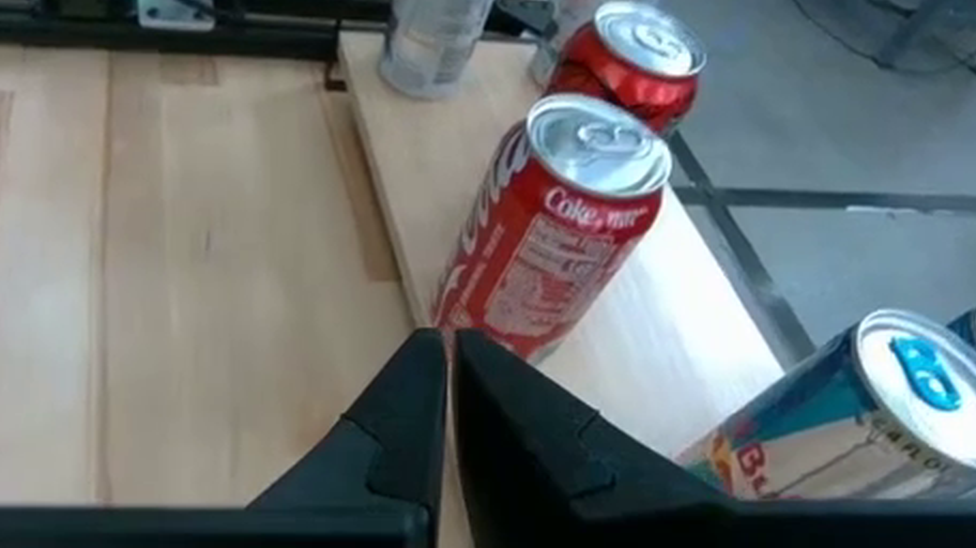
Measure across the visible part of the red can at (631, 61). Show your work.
True size ≈ 6.0 cm
Opposite edges: (570, 39), (697, 85)
Apparent size = √((697 - 570)² + (85 - 39)²) = 135 px
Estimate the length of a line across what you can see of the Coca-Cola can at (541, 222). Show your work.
True size ≈ 6.0 cm
Opposite edges: (479, 195), (626, 259)
Apparent size = √((626 - 479)² + (259 - 195)²) = 160 px
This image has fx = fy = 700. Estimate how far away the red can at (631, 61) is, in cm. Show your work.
Depth = focal length · true size / apparent size = 700 · 6.0 / 135 = 31.1 cm
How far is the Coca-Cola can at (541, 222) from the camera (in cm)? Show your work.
Depth = focal length · true size / apparent size = 700 · 6.0 / 160 = 26.2 cm
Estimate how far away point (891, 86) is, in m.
2.647
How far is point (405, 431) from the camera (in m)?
0.071
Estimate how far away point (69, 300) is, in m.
0.350
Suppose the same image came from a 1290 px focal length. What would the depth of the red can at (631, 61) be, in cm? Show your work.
Depth = focal length · true size / apparent size = 1290 · 6.0 / 135 = 57.3 cm
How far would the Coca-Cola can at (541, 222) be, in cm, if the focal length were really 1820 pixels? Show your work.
Depth = focal length · true size / apparent size = 1820 · 6.0 / 160 = 68.2 cm
